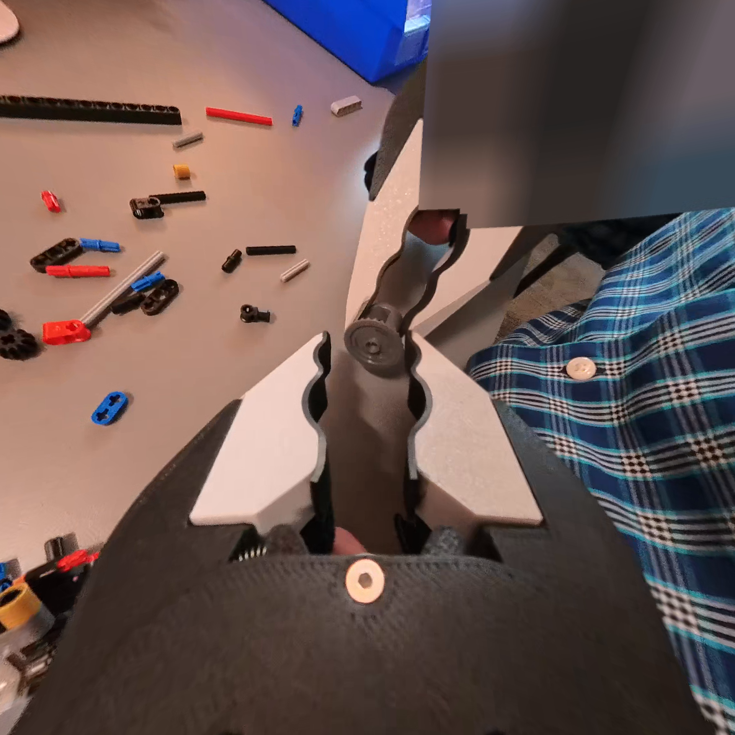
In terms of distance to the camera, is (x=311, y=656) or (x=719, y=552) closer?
(x=311, y=656)

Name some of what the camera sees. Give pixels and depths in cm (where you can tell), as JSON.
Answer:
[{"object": "long black beam", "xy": [91, 113], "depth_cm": 19.1}, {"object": "blue two-hole link", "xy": [110, 408], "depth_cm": 13.4}, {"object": "red axle", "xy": [238, 116], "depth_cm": 23.6}, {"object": "blue bin", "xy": [358, 36], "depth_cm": 30.2}, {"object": "grey table", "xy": [246, 378]}]

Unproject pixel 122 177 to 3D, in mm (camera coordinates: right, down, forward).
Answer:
(-148, -115, 186)

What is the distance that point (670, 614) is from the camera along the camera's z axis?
0.080 metres

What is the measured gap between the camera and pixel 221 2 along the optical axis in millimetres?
297

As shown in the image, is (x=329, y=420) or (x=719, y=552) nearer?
(x=719, y=552)

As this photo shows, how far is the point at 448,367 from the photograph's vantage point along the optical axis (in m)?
0.107

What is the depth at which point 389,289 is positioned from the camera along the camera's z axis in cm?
22.2

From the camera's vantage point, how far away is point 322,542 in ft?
0.475

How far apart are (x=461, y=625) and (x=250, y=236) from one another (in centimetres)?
21.7

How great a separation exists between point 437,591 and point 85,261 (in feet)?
0.696

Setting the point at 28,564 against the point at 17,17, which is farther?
the point at 17,17

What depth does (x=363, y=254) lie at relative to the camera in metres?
0.149

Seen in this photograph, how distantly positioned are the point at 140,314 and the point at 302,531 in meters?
0.135

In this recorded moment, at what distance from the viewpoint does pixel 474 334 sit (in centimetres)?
23.2

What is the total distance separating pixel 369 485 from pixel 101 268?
0.578ft

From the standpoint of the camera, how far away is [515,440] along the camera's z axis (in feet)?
0.260

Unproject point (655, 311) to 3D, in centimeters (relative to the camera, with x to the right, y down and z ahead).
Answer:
(13.3, -2.6, 14.2)
